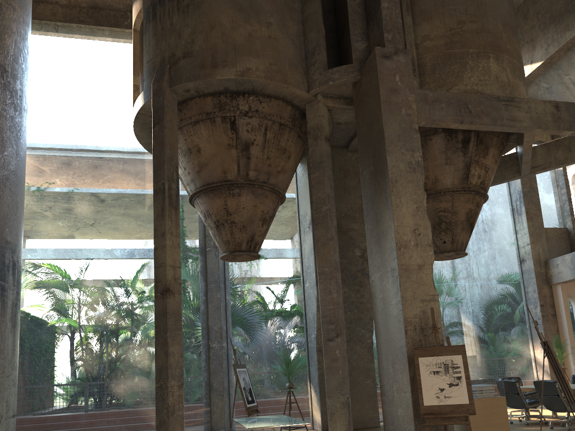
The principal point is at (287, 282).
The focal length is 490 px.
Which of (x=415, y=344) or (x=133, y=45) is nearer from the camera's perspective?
(x=415, y=344)

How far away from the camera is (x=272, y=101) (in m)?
9.14

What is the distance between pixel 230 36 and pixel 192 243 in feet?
177

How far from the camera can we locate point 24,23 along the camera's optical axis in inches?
355

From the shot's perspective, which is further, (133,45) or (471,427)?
(133,45)

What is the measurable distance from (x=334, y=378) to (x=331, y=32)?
864 cm

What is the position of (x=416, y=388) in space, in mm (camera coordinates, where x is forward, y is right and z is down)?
(7127, 1861, 1530)

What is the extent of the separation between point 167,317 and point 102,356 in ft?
107

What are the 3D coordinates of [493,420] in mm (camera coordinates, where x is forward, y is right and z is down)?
(7734, 3225, 2171)

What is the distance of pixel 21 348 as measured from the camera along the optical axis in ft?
118

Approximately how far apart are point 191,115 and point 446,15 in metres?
5.54

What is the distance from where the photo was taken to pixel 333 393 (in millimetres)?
8402

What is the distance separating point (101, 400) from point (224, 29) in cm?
3494

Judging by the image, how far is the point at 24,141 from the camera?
29.3ft

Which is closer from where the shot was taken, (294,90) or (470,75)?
(294,90)

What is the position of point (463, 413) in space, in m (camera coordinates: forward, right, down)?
(6.46, 2.30, 1.72)

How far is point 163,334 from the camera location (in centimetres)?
787

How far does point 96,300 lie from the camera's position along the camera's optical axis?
39.3 metres

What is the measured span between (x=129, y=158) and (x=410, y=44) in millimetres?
40838

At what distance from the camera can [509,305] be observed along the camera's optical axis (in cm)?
5244

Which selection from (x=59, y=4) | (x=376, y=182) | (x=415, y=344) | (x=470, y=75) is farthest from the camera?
(x=59, y=4)

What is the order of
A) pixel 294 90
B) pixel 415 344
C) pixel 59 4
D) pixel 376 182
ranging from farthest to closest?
pixel 59 4 > pixel 294 90 > pixel 376 182 > pixel 415 344

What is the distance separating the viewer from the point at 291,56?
9.00 meters
